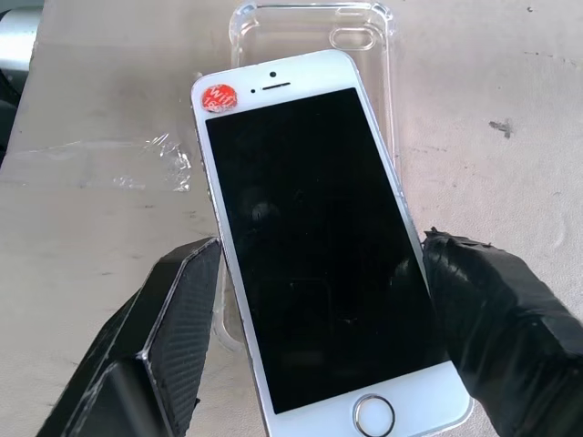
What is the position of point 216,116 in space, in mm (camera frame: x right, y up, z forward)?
(-23, 33, 116)

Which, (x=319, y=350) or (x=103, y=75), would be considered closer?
(x=319, y=350)

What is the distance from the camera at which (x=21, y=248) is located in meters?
0.122

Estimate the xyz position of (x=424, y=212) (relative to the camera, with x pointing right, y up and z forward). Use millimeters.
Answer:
(48, 2, 125)

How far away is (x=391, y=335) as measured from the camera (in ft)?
0.316

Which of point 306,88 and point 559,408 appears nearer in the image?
point 559,408

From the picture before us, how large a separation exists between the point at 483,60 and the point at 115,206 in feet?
0.488

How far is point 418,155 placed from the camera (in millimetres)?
129

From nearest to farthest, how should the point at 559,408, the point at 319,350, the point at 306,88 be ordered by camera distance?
the point at 559,408, the point at 319,350, the point at 306,88

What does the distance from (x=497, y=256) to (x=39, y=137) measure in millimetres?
151

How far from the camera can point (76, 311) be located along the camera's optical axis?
11.7cm

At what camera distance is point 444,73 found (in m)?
0.137

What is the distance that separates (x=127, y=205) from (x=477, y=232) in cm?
12.2

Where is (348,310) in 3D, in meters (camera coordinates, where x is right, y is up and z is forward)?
(0.017, -0.026, 0.099)

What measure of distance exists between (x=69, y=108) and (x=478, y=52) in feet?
0.519

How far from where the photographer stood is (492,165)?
0.128 m

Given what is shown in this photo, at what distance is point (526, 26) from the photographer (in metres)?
0.142

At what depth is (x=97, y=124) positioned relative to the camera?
0.132 m

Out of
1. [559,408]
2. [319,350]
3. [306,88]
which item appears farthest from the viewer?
[306,88]

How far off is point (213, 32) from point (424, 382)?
0.466 ft

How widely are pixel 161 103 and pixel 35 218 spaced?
0.197ft

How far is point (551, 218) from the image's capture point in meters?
0.124

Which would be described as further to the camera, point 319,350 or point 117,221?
point 117,221
